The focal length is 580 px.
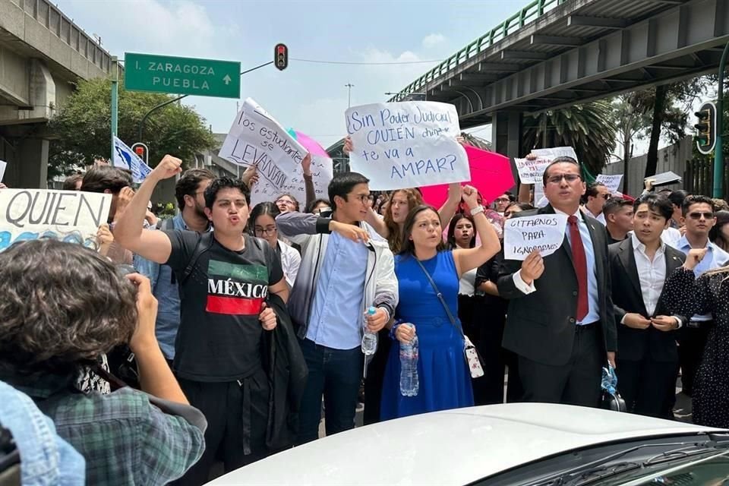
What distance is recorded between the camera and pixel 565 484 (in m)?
1.76

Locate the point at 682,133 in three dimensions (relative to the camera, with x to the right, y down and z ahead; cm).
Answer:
(2069, -714, 3747)

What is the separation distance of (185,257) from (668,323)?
3.43 meters

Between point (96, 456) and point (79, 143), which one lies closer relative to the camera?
point (96, 456)

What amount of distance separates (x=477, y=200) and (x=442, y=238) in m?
0.36

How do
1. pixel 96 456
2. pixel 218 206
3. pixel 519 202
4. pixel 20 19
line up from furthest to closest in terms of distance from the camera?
pixel 20 19 → pixel 519 202 → pixel 218 206 → pixel 96 456

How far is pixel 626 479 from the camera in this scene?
5.83 ft

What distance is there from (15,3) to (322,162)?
22084 mm

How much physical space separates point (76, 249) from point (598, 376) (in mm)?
3363

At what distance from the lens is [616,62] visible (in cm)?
1748

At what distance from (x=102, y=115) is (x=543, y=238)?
29488mm

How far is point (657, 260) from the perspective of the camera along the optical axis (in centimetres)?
450

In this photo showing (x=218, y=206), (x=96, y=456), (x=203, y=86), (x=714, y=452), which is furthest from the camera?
(x=203, y=86)

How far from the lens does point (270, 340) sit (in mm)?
3189

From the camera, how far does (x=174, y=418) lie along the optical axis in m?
1.47

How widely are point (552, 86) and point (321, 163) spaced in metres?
18.0

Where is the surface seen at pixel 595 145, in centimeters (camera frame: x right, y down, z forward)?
(1548, -653, 3853)

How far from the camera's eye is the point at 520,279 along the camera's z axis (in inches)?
142

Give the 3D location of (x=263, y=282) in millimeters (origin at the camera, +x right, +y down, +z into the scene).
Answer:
(-555, 218, 3148)

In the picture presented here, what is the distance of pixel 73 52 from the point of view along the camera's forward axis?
29.5 meters

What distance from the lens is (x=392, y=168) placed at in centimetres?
420

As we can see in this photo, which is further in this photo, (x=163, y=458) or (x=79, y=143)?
(x=79, y=143)

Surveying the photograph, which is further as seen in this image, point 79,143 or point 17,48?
point 79,143
